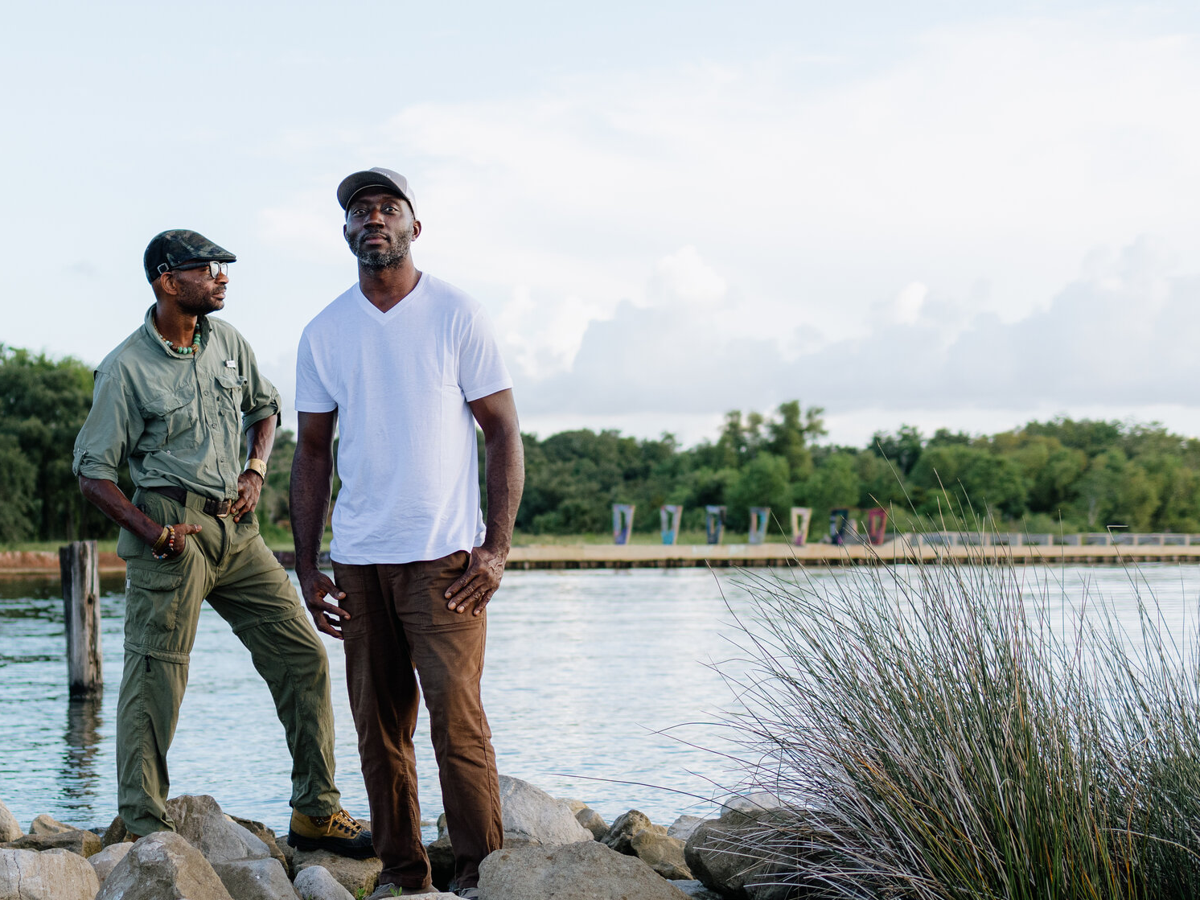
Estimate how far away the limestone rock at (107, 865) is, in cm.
550.8
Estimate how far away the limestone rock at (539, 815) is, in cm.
614.1
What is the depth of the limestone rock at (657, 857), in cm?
601.2
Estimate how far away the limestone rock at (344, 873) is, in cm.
554.3
